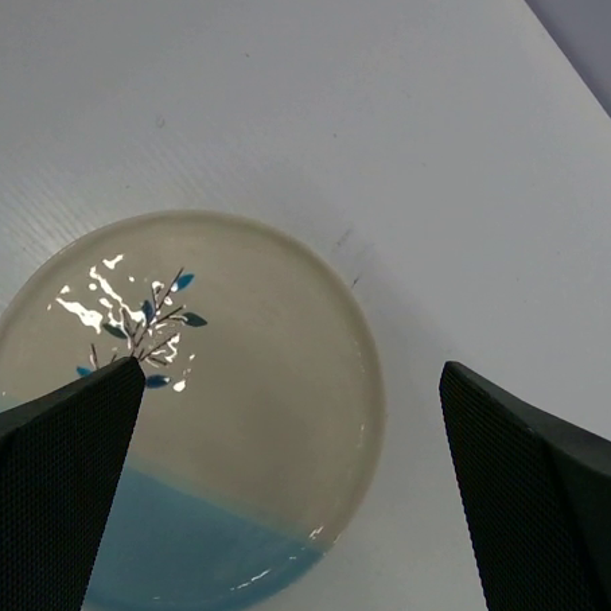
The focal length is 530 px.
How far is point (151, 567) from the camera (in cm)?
26.0
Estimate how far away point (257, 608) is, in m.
0.278
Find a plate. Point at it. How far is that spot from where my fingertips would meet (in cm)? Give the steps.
Where the fingertips would meet: pixel (287, 370), depth ≈ 14.9 cm
Plate: pixel (259, 438), depth ≈ 28.5 cm
Ahead = object depth − fingertip depth = 28.5 − 14.9 = 13.6 cm
Right of the fingertips ≈ -2.1 cm
Down from the fingertips ≈ 5.3 cm
Total distance = √(ahead² + right² + down²) = √(13.6² + (-2.1)² + 5.3²) = 14.7 cm
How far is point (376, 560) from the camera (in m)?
0.306
